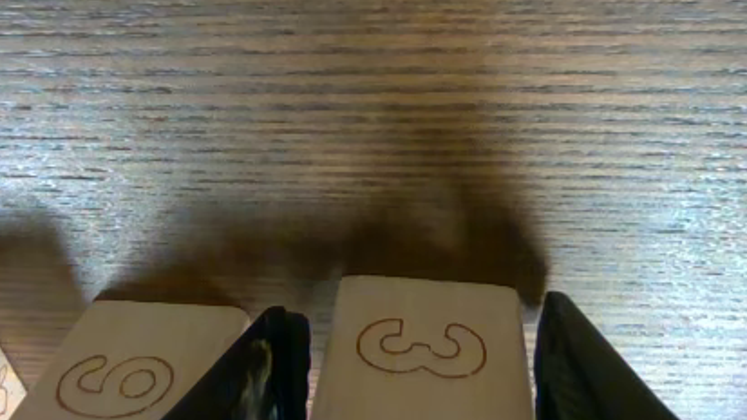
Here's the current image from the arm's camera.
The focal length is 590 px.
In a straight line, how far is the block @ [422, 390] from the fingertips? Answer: 1.6 centimetres away.
